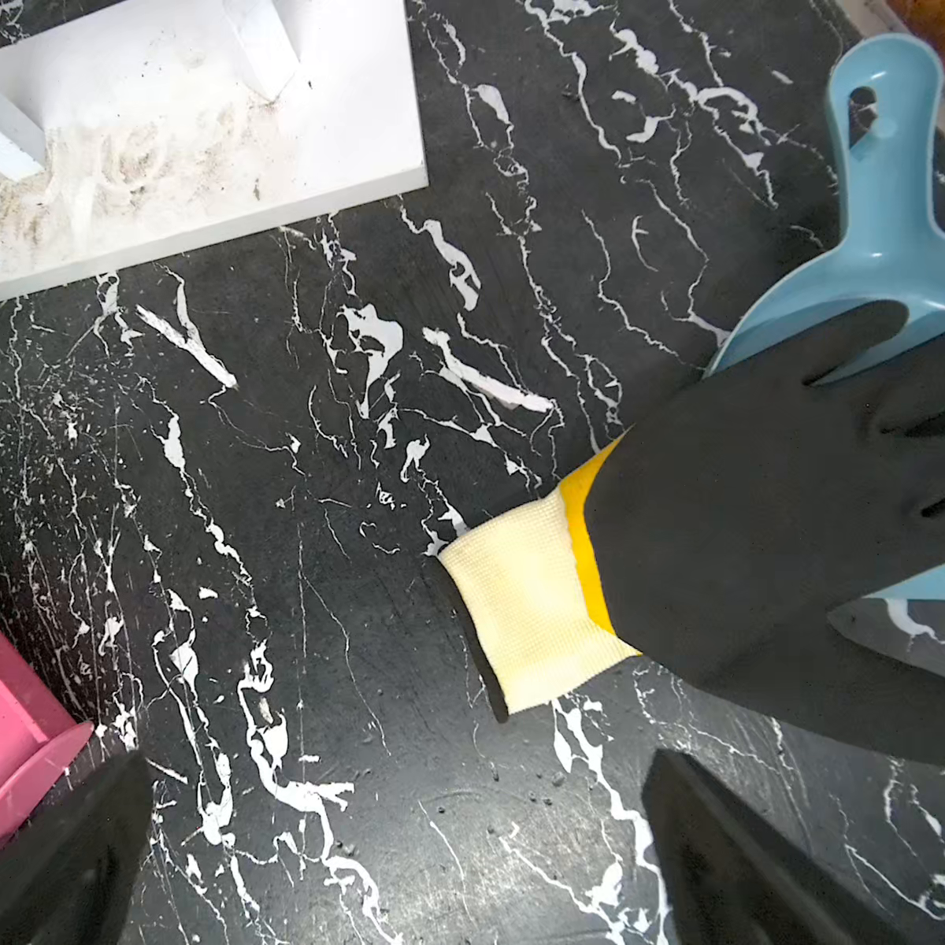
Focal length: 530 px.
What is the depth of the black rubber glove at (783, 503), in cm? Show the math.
Actual size ≈ 13.9 cm
Endpoints: (757, 710), (806, 332)
Size in the image = √((806 − 757)² + (710 − 332)²) = 381 px
Distance from the camera = focal length × actual size / size in the image = 530 × 13.9 / 381 = 19.3 cm
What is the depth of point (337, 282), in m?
0.285
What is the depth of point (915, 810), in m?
0.208
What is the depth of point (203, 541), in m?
0.286
